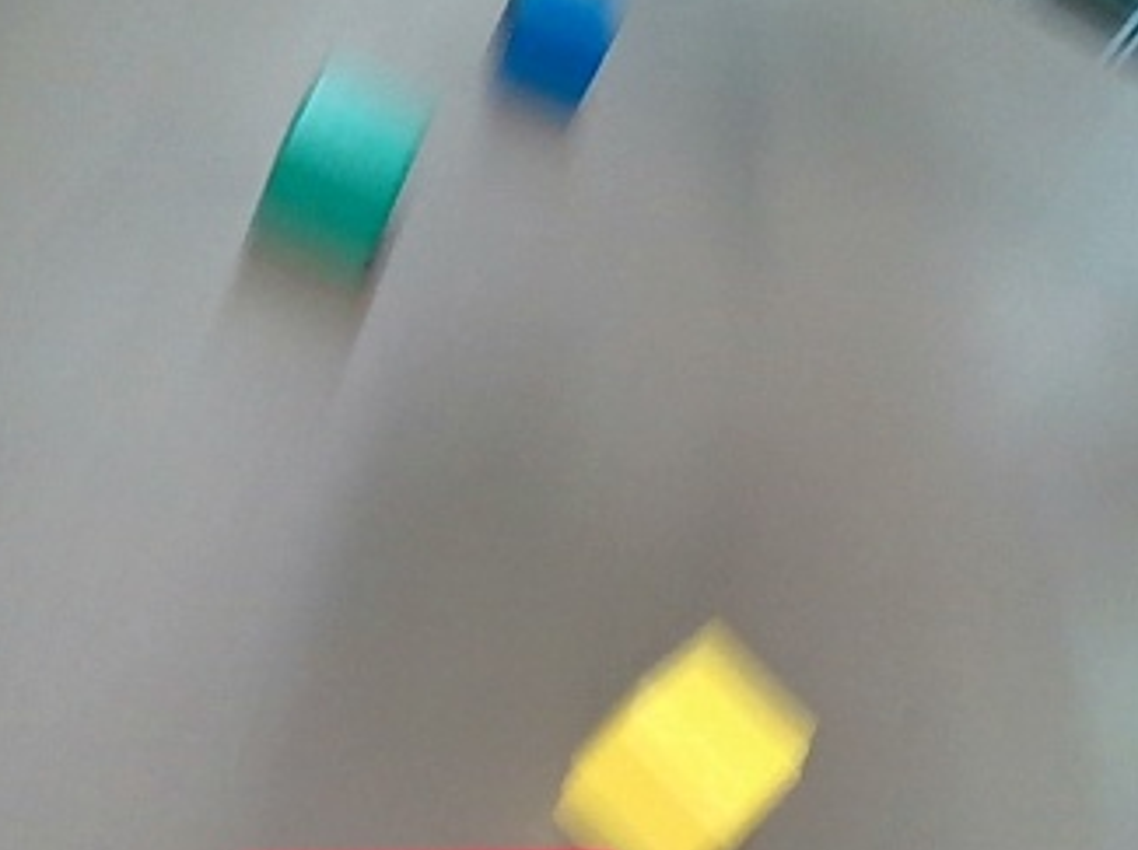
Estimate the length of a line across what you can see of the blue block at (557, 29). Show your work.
True size ≈ 5.8 cm
Edge pixels: (508, 4), (605, 53)
Size in the image = √((605 - 508)² + (53 - 4)²) = 109 px
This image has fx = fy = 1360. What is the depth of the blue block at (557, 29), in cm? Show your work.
Distance from the camera = focal length × true size / size in the image = 1360 × 5.8 / 109 = 72.4 cm
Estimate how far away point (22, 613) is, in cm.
40.6
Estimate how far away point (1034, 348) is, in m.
0.833
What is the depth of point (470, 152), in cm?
69.6
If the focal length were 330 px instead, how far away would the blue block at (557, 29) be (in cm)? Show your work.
Distance from the camera = focal length × true size / size in the image = 330 × 5.8 / 109 = 17.6 cm
